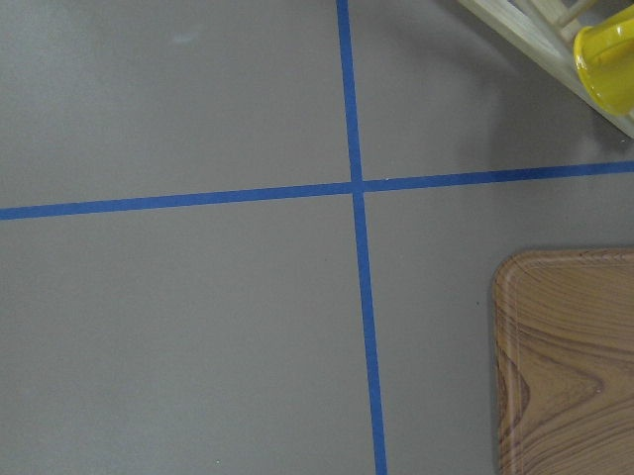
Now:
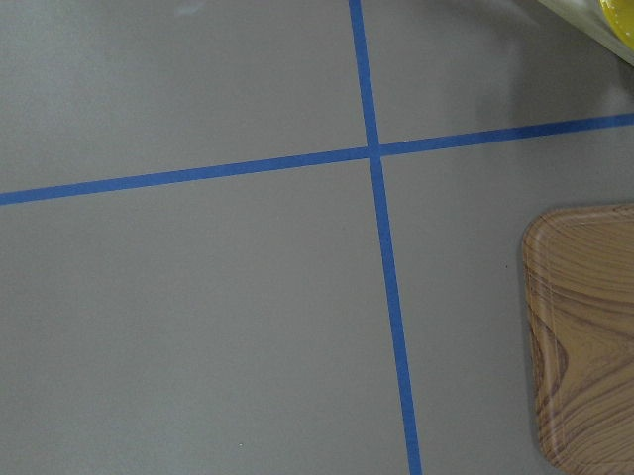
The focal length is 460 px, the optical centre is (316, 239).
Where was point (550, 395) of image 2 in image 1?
[512, 426]
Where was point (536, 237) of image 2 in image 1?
[506, 277]
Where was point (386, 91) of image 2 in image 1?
[372, 130]
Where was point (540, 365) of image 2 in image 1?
[503, 398]
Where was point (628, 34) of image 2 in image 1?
[599, 95]
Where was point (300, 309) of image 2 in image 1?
[279, 335]
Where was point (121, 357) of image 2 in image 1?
[103, 374]
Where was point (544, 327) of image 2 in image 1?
[509, 362]
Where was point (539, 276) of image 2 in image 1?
[507, 314]
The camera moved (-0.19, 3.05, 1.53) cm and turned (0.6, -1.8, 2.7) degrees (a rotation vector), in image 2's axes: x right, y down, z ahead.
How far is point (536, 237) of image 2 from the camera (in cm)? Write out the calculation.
Match in image 1: (506, 277)
Lens distortion: small
Without the rotation = (506, 277) rotated by (-0.6, 1.8, -2.7) degrees = (525, 273)
Shift in y = 273 - 237 = 36 px
Pixels from centre = 273 - 239 = 34 px
Depth = (focal length · move down - pixels from centre · move ahead) / shift = (460 · 3.05 - 34 · 1.53) / 36 = (1403 - 52.02) / 36 = 1350.98 / 36 = 37.5 cm
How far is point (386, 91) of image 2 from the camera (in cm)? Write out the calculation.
Match in image 1: (372, 130)
Lens distortion: small
Without the rotation = (372, 130) rotated by (-0.6, 1.8, -2.7) degrees = (381, 132)
Shift in y = 132 - 91 = 41 px
Pixels from centre = 132 - 239 = -107 px
Depth = (focal length · move down - pixels from centre · move ahead) / shift = (460 · 3.05 - (-107) · 1.53) / 41 = (1403 - (-163.71)) / 41 = 1566.71 / 41 = 38.2 cm
